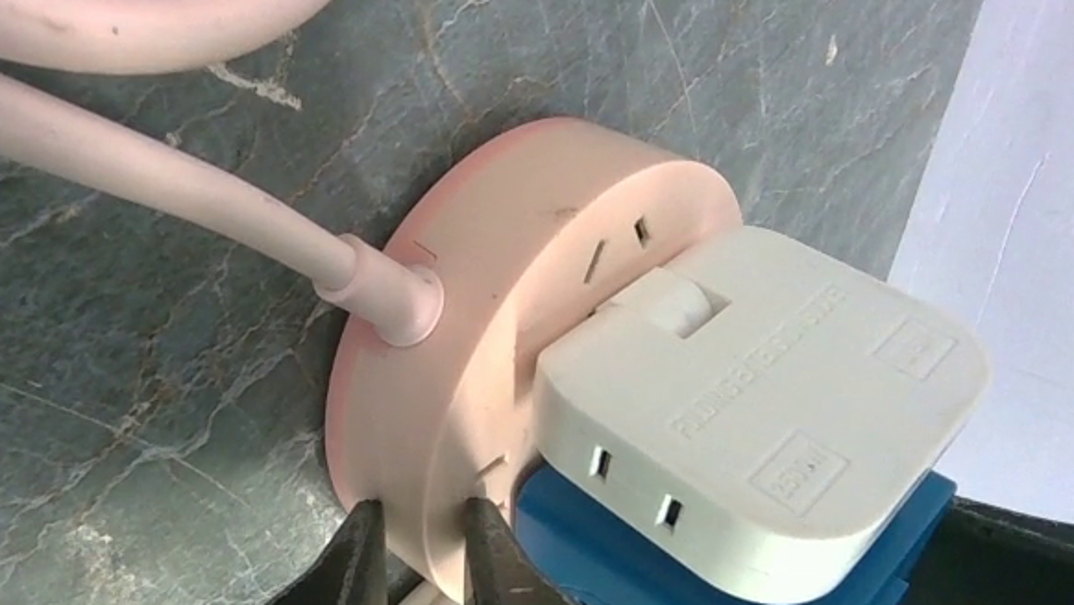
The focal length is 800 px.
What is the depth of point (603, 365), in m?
0.128
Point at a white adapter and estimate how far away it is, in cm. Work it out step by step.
Location: (760, 391)
Edge pixels: (618, 294), (900, 502)
Size in the image = sqrt((900 - 618)^2 + (502 - 294)^2) = 350 px
Actual size ≈ 5.4 cm
Depth = focal length * actual size / size in the image = 800 * 5.4 / 350 = 12.3 cm
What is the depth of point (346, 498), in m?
0.153
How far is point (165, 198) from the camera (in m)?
0.095
